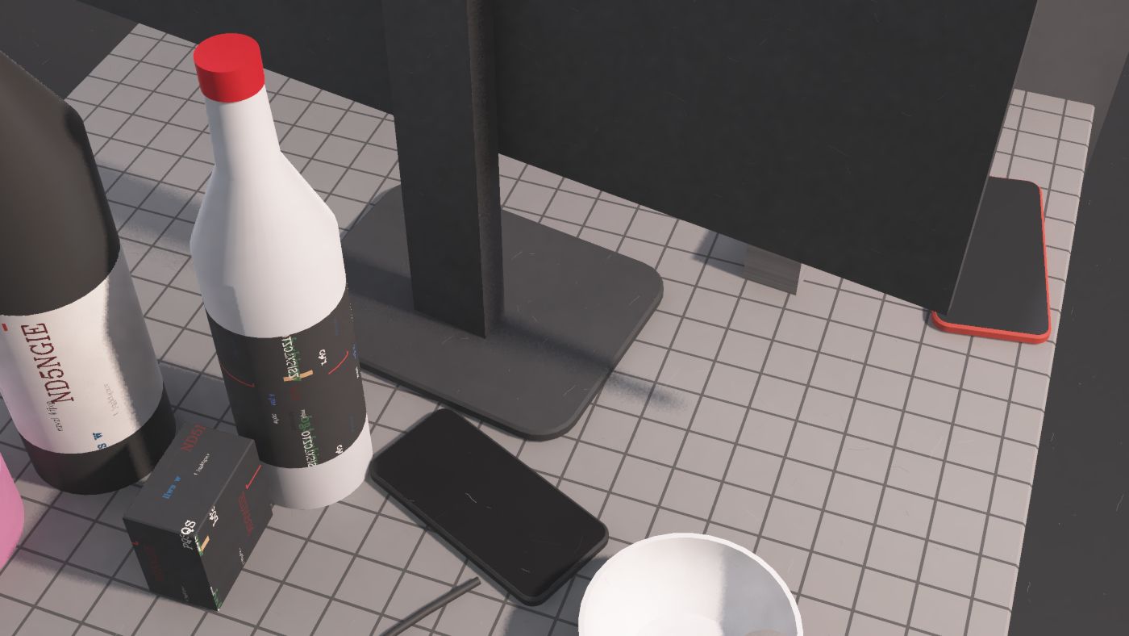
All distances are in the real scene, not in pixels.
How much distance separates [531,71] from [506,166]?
27.6 cm

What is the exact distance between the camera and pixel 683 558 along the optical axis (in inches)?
30.80

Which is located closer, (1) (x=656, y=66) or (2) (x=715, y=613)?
(1) (x=656, y=66)

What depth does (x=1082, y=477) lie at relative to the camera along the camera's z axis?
1.918m

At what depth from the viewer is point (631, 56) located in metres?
0.738

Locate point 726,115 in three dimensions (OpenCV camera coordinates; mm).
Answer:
(84, -105, 732)

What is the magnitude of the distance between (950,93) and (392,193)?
472 mm

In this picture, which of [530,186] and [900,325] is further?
[530,186]

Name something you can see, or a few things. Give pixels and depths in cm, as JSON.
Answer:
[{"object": "monitor", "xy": [647, 121], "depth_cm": 76.2}]

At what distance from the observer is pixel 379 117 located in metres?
1.094

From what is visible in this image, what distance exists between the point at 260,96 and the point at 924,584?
45.4 centimetres

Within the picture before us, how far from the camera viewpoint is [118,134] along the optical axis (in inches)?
42.46

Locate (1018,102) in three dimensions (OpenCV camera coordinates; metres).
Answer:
(0.356, -0.169, 1.108)

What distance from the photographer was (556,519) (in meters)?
0.824

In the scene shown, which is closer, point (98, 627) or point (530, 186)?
point (98, 627)

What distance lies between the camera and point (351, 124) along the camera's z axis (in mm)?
1087

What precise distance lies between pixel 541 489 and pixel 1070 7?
55.9 cm

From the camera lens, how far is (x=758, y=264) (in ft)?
3.141
